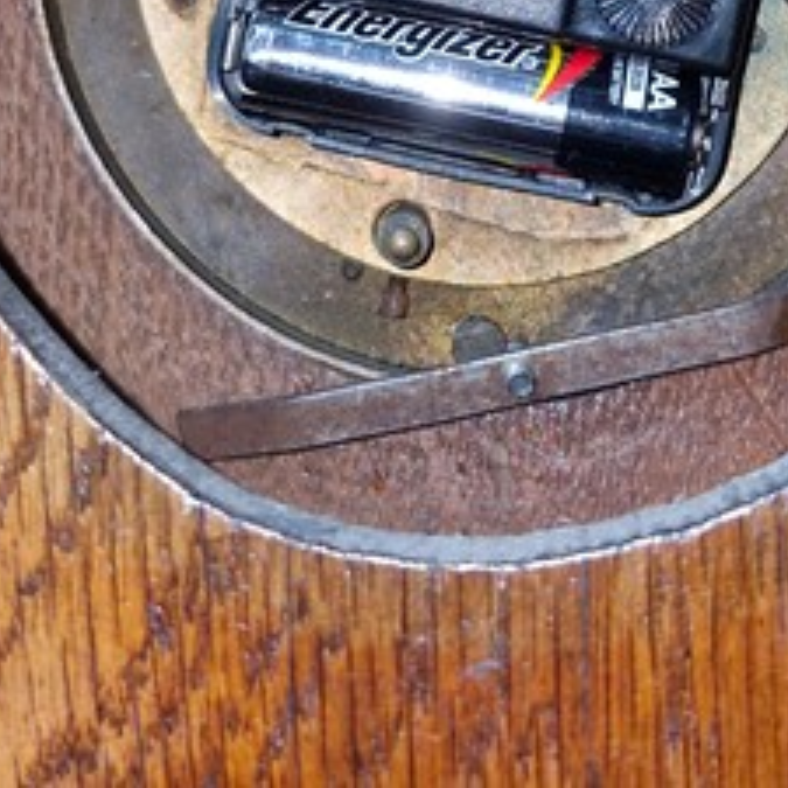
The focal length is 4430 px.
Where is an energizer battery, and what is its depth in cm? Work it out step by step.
Pixel: (471, 96)
Edge pixels: (225, 47), (709, 145)
Apparent span = sqrt((709 - 225)^2 + (145 - 47)^2) = 494 px
Real span: about 5.0 cm
Distance = focal length * real span / apparent span = 4430 * 5.0 / 494 = 44.8 cm
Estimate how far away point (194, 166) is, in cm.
47.0
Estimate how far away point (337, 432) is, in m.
0.46
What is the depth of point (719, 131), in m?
0.46
